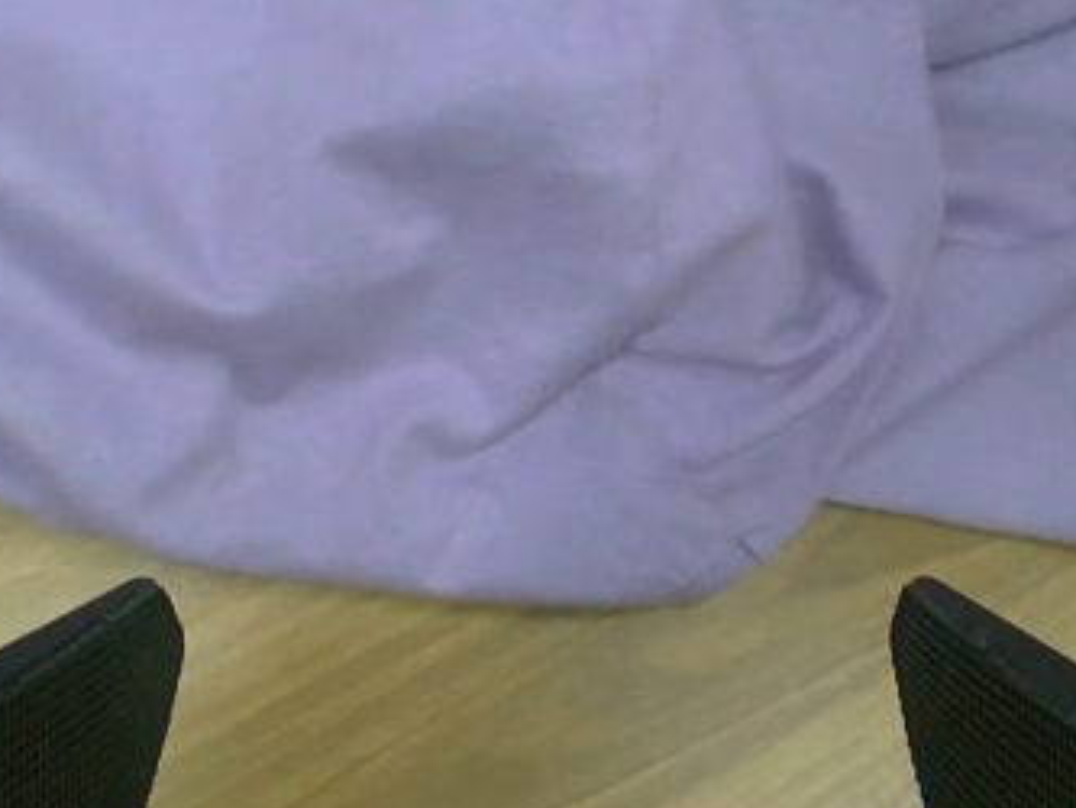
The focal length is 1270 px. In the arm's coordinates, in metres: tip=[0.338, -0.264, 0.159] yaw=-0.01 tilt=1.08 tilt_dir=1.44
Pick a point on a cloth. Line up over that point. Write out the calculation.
Cloth: at (453, 127)
Going straight down, the gripper lands at: (419, 653)
Error right in the picture ≈ -0.001 m
Error up in the picture ≈ 0.099 m
Picture right, in the arm's axes = (cos(yaw), sin(yaw)) = (cos(-0.01), sin(-0.01)) = (1.000, -0.010)
Picture up, in the arm's axes = (-sin(yaw), cos(yaw)) = (0.010, 1.000)
Move = error right * picture right + error up * picture up = -0.001 * (1.000, -0.010) + 0.099 * (0.010, 1.000) = (0.000, 0.099) m
New position = tip + move = (0.338, -0.264) + (0.000, 0.099) = (0.338, -0.165) m
Length of the move = sqrt(0.000^2 + 0.099^2) = 0.099 m
Lined up already (within 0.02 m)? 0.099 >= 0.02, so no
